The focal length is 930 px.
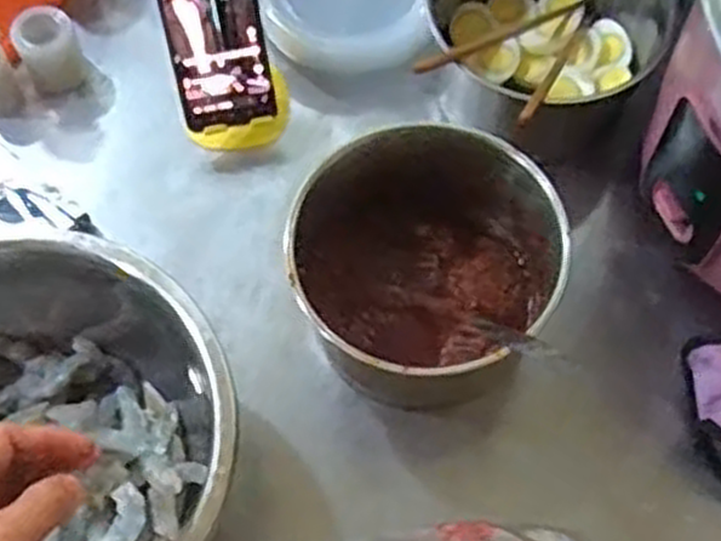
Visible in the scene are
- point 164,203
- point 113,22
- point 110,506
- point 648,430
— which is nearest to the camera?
point 110,506

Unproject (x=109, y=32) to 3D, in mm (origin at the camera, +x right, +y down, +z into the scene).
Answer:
(-231, -217, 893)

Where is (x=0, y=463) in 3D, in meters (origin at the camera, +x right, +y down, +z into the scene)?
(-0.183, 0.098, 0.469)

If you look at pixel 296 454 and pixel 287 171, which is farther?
pixel 287 171

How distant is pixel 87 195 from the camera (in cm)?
78.4

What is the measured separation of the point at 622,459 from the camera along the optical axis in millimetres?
684

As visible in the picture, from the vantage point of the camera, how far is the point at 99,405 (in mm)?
664

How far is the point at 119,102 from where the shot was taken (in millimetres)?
823

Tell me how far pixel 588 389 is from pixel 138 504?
0.348 metres

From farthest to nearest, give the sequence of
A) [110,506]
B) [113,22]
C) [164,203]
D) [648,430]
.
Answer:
[113,22] → [164,203] → [648,430] → [110,506]

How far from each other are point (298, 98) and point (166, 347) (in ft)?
0.791

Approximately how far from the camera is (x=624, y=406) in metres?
0.714

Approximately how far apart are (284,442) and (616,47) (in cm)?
43.4

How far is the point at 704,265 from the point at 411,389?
0.769 feet

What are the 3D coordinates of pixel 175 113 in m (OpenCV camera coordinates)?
(-0.157, -0.131, 0.809)

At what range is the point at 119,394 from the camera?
67.9cm

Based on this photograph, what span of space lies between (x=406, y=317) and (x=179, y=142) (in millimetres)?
254

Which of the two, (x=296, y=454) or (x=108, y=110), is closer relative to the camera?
(x=296, y=454)

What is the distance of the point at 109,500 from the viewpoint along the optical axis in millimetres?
639

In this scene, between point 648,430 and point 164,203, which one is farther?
point 164,203

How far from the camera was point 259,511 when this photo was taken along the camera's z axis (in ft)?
2.170

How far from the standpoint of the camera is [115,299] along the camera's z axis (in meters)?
0.729

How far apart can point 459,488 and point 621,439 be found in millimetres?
131
